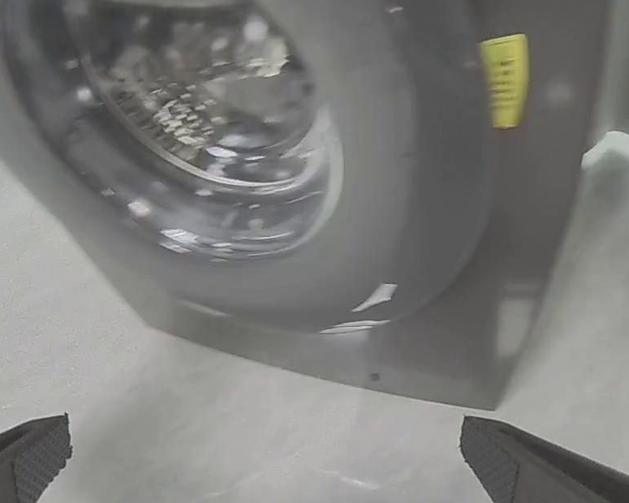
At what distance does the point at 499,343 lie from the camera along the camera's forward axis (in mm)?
400

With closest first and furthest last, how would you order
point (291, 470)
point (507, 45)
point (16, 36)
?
point (507, 45) → point (16, 36) → point (291, 470)

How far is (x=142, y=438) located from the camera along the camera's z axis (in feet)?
2.01

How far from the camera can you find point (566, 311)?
62.0cm

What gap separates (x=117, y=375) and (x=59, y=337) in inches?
7.80

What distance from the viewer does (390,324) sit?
17.12 inches

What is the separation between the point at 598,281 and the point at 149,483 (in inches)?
30.17

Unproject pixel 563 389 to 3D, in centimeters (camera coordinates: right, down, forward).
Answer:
(35.0, 19.6, 54.5)

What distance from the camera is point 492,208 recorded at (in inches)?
10.92

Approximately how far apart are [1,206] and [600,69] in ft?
5.22

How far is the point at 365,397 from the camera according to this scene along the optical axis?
1.982ft

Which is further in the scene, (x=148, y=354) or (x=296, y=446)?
(x=148, y=354)

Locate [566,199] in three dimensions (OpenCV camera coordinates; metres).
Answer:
(0.161, -0.030, 0.251)

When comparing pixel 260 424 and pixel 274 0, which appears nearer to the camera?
pixel 274 0

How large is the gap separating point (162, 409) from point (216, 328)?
181 mm

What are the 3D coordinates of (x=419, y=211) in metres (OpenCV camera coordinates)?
(0.075, -0.028, 0.301)

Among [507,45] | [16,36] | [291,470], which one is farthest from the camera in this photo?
[291,470]

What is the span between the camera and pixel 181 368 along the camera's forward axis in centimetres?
68.8

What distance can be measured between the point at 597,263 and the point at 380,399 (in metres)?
0.43

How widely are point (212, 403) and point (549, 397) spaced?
49.3 centimetres

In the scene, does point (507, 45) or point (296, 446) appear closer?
point (507, 45)

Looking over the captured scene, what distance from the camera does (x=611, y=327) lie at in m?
0.58

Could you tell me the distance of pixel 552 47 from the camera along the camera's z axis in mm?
182
